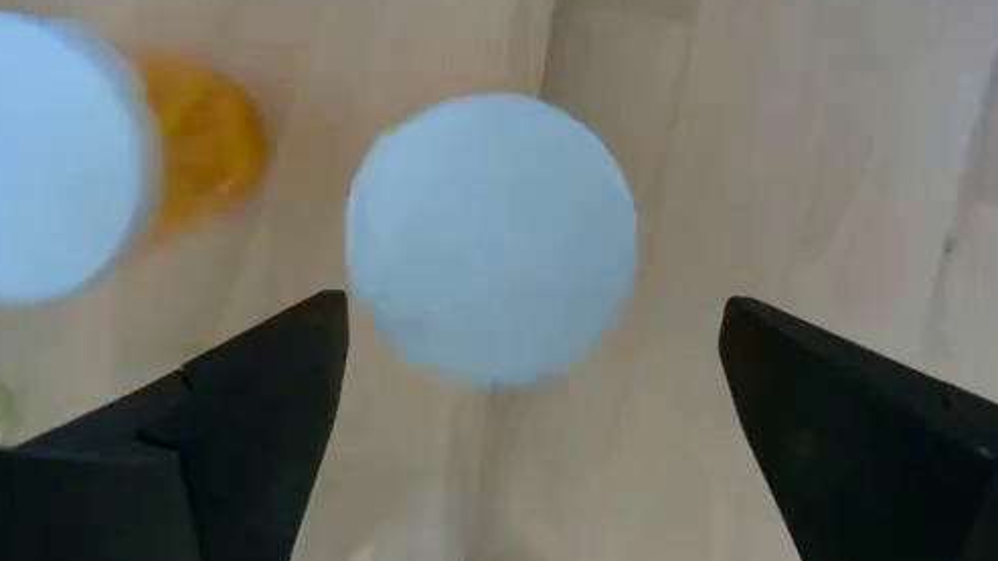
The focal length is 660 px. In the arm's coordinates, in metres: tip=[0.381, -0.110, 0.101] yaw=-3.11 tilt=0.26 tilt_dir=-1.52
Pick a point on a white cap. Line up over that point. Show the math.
White cap: pixel (1, 156)
Spot straight below the gripper: (538, 328)
Gap right in the image ≈ -0.081 m
Gap up in the image ≈ 0.030 m
Image right, in the arm's axes = (cos(yaw), sin(yaw)) = (cos(-3.11), sin(-3.11)) = (-1.000, -0.032)
Image up, in the arm's axes = (-sin(yaw), cos(yaw)) = (0.032, -1.000)
Move = gap right · image right + gap up · image up = -0.081 · (-1.000, -0.032) + 0.030 · (0.032, -1.000) = (0.082, -0.027) m
Goal = tip + move = (0.381, -0.110) + (0.082, -0.027) = (0.463, -0.137) m
Length of the move = √(0.082² + (-0.027)²) = 0.086 m
Lined up already (within 0.02 m)? 0.086 ≥ 0.02, so no
